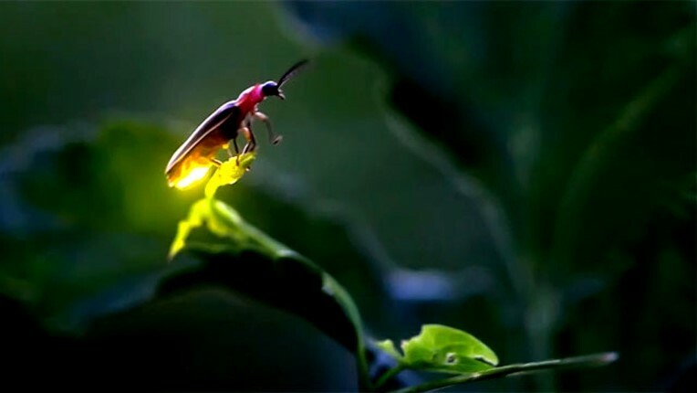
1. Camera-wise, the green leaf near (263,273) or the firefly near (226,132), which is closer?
The firefly
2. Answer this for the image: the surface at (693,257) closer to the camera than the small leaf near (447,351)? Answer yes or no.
No
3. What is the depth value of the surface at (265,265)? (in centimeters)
14.7 cm
